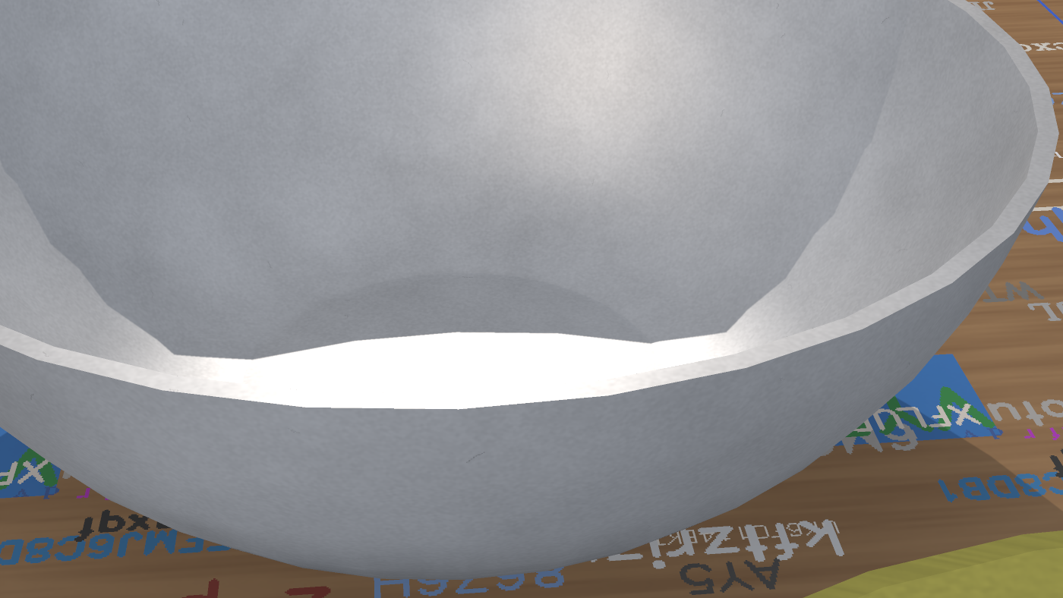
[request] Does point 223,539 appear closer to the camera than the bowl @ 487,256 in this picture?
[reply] Yep
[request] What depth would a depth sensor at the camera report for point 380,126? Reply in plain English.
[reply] It's 33.0 cm away.
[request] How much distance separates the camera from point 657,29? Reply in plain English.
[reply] I'd say 32.4 cm.
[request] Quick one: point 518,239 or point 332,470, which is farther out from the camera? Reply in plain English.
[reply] Point 518,239 is further.
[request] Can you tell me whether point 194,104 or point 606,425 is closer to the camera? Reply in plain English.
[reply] Point 606,425 is nearer the lens.
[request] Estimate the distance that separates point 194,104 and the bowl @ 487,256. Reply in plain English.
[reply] Just about 6.9 cm.
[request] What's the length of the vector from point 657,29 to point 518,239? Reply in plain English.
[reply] It comes to 5.4 cm.
